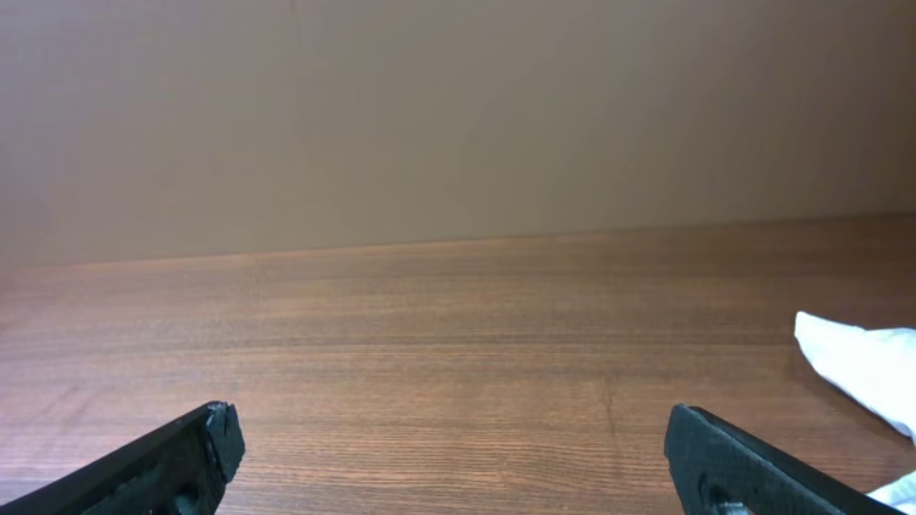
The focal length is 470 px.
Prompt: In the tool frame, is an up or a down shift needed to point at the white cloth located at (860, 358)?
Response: In gripper coordinates, pointing straight at the white cloth located at (860, 358) requires the gripper to move down.

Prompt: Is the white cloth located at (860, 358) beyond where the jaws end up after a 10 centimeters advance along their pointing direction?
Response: yes

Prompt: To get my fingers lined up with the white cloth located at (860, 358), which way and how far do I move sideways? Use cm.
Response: Laterally, the white cloth located at (860, 358) lies away from the gripper tips by 27.7 centimeters right.

